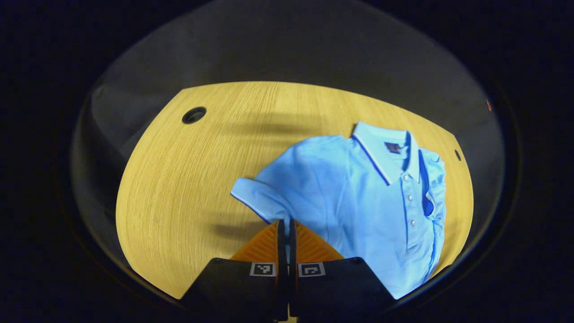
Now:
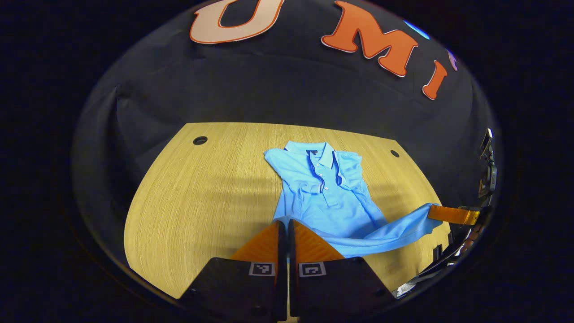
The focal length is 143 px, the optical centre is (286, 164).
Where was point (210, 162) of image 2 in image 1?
[206, 165]
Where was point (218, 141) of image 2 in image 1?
[225, 114]
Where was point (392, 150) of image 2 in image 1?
[455, 150]
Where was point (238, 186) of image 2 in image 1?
hidden
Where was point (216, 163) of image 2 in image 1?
[217, 168]
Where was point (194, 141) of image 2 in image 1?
[185, 117]
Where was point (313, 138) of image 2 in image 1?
[386, 117]
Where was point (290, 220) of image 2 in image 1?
on the gripper
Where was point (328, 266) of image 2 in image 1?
on the gripper
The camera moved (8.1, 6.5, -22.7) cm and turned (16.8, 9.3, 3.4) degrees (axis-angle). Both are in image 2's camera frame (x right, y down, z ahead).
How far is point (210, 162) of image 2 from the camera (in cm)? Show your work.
Same point in image 1: (206, 165)
Lens distortion: too large to triangulate
Depth ≈ 38.1 cm
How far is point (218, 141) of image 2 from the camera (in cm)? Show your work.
Same point in image 1: (225, 114)
Lens distortion: too large to triangulate
Depth ≈ 46.3 cm
